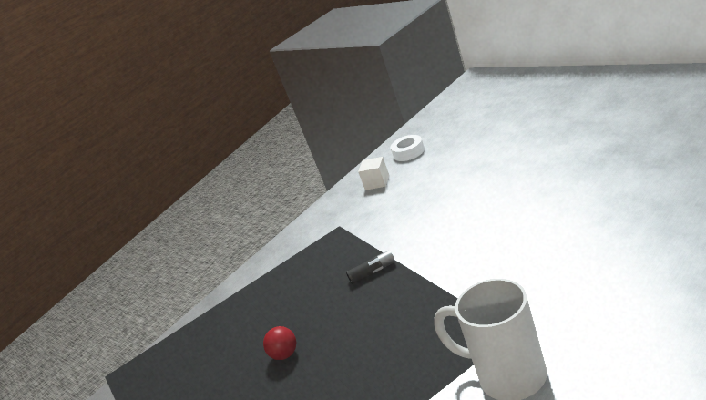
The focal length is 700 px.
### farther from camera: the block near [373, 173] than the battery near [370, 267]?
yes

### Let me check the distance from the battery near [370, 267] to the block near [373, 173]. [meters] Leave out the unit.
0.23

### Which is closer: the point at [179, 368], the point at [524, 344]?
point at [524, 344]

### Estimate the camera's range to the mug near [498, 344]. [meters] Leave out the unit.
0.64

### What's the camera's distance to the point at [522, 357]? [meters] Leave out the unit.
0.65

